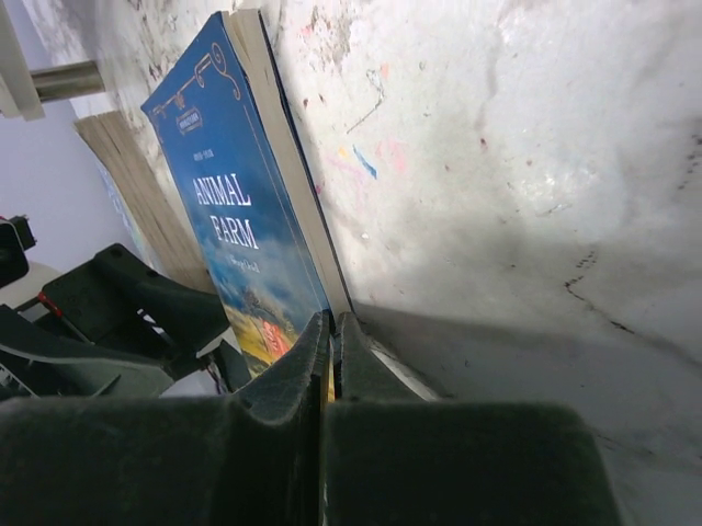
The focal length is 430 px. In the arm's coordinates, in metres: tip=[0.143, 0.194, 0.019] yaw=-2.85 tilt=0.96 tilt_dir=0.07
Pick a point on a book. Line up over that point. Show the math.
Book: at (217, 112)
Going straight down, the gripper lands at: (352, 314)
Error right in the picture ≈ -0.060 m
Error up in the picture ≈ 0.058 m
Picture right, in the arm's axes = (cos(yaw), sin(yaw)) = (cos(-2.85), sin(-2.85)) = (-0.958, -0.287)
Picture up, in the arm's axes = (-sin(yaw), cos(yaw)) = (0.287, -0.958)
Move = error right × picture right + error up × picture up = -0.060 × (-0.958, -0.287) + 0.058 × (0.287, -0.958) = (0.074, -0.038) m
New position = tip + move = (0.143, 0.194) + (0.074, -0.038) = (0.217, 0.156) m
Distance to move = √(0.074² + (-0.038)²) = 0.083 m
Lined up to begin with (within 0.02 m)? 0.083 ≥ 0.02, so no
